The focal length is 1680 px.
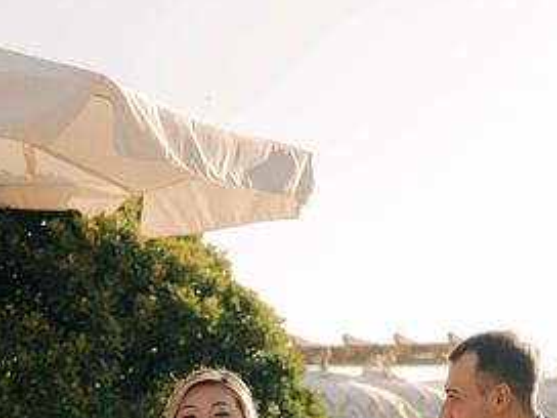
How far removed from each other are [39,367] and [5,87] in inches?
93.9

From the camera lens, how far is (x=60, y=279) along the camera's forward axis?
8384mm

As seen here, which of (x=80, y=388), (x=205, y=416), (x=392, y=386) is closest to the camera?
(x=205, y=416)

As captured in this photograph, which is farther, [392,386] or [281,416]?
[392,386]

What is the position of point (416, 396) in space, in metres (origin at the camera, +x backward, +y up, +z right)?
(-36.01, -4.03, 2.97)

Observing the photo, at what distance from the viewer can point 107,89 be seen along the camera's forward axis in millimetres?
6066

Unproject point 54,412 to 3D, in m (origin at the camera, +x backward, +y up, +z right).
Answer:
(-7.93, -0.96, -1.05)

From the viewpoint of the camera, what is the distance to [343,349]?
42694 millimetres

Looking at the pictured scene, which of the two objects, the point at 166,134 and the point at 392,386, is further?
the point at 392,386

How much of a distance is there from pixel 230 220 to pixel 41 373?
45.8 inches

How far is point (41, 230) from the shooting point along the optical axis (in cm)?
862

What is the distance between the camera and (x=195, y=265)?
347 inches

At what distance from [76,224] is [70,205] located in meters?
0.19

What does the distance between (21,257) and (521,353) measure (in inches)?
156

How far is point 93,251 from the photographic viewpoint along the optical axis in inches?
334

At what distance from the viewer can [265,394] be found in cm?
866

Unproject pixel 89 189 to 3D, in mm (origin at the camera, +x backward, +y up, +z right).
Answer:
(-8272, 93, -922)

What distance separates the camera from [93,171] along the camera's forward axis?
7555mm

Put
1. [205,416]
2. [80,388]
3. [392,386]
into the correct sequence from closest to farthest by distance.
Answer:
[205,416], [80,388], [392,386]

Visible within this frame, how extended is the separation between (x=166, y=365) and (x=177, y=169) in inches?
87.4

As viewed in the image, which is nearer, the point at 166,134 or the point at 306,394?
the point at 166,134

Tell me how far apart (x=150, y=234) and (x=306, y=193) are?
0.96 metres

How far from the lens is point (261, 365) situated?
28.6ft
